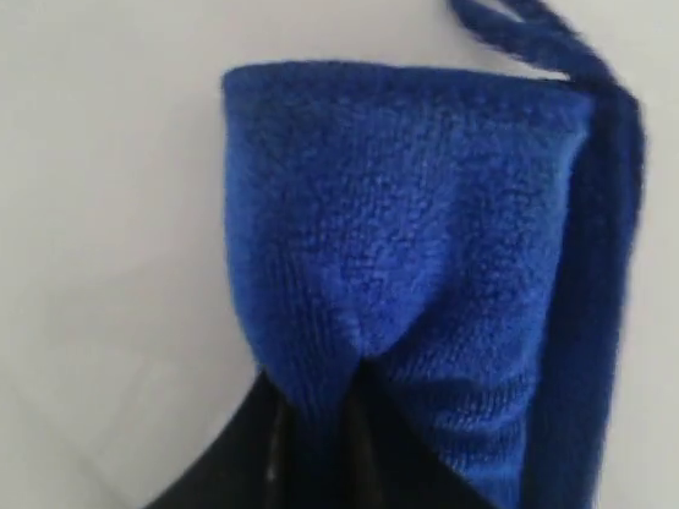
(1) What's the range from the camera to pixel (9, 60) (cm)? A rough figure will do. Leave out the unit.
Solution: 12
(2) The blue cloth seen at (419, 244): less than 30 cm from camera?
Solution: Yes
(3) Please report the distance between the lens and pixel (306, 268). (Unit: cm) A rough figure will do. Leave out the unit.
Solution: 10
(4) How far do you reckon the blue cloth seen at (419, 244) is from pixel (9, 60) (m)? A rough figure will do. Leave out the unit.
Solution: 0.09
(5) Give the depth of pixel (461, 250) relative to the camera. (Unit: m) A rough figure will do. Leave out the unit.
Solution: 0.12
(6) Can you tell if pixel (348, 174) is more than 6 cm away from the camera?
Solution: Yes
